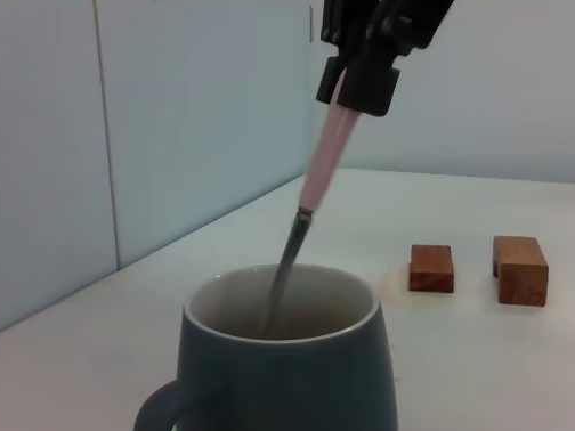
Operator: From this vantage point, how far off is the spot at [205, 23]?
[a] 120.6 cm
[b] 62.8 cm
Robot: [b] 62.8 cm
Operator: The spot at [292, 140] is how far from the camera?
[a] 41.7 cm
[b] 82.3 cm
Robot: [b] 82.3 cm
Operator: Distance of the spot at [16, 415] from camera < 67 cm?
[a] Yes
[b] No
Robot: [a] Yes
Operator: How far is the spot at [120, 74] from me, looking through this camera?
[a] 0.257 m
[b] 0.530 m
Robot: [b] 0.530 m
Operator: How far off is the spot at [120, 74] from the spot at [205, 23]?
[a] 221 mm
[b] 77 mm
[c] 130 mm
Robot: [c] 130 mm
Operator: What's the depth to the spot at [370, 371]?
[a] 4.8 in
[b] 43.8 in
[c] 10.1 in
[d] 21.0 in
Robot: [c] 10.1 in
